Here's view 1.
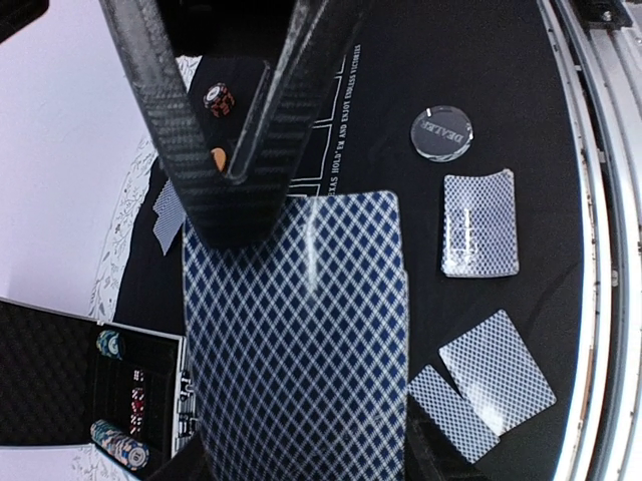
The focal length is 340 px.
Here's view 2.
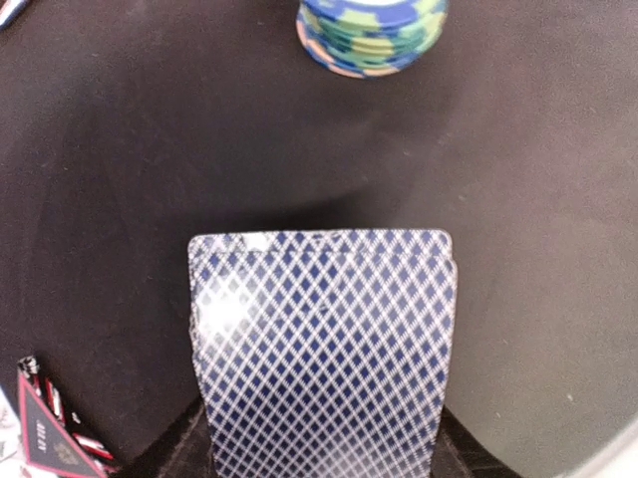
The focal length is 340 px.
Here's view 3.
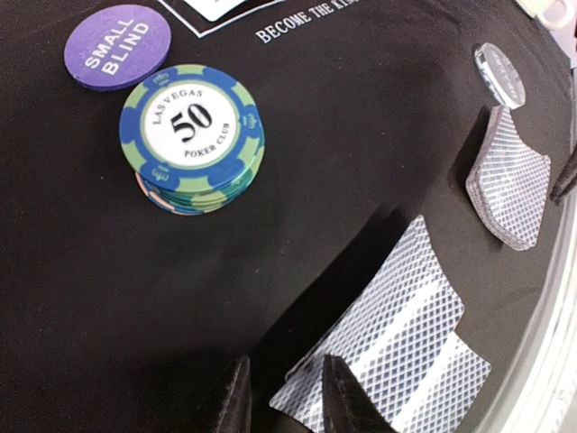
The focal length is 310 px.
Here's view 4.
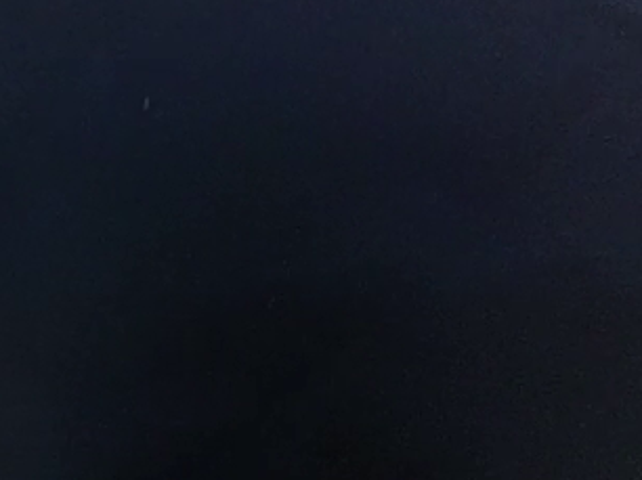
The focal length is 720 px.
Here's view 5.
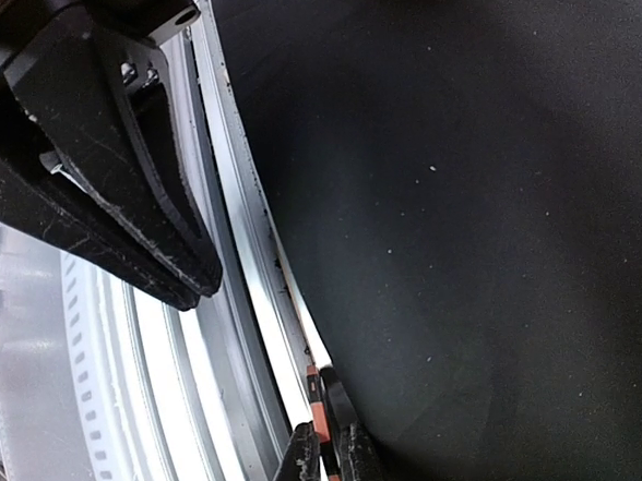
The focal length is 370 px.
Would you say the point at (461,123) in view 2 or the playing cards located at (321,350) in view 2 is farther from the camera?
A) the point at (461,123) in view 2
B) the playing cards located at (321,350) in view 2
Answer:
A
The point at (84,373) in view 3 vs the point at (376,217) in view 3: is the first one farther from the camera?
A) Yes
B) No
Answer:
B
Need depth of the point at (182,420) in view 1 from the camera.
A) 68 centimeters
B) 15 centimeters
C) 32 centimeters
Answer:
C
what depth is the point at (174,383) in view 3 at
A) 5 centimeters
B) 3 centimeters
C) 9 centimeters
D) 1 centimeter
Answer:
C
